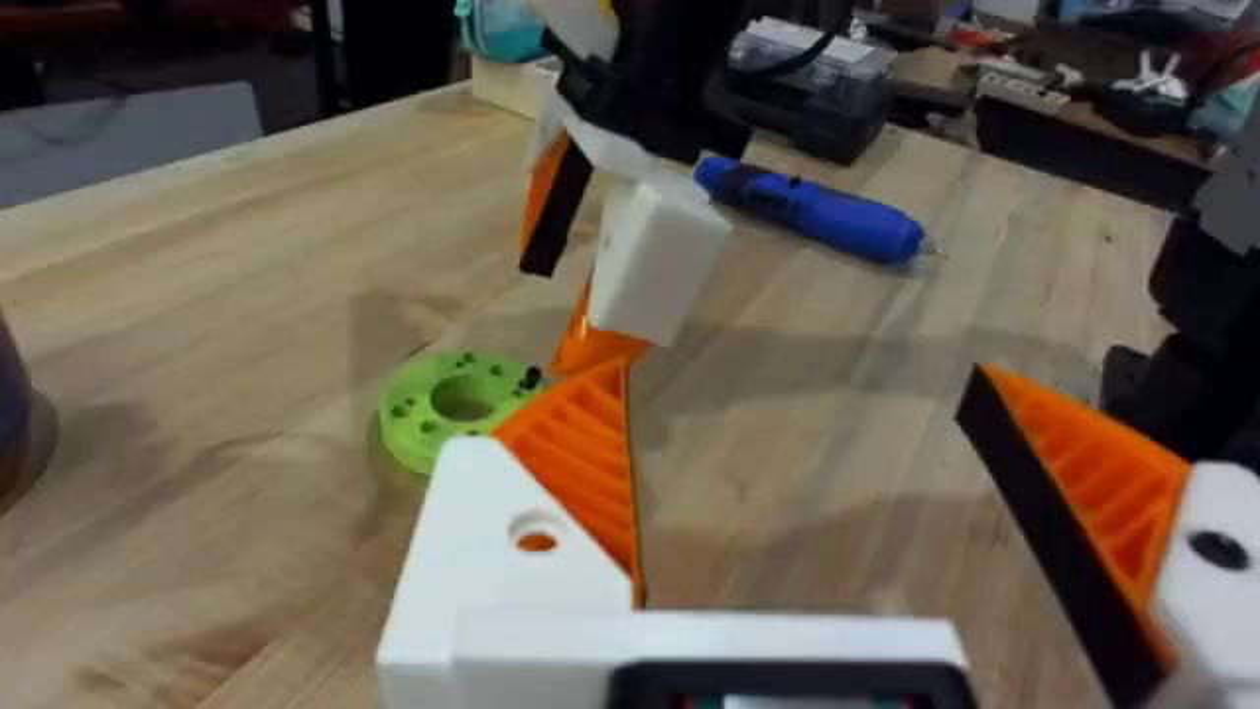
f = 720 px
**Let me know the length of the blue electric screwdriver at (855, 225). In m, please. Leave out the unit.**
0.207

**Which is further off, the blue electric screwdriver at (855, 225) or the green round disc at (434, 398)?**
blue electric screwdriver

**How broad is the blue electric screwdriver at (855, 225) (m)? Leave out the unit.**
0.042

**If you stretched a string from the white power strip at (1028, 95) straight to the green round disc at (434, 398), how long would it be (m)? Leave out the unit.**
1.601

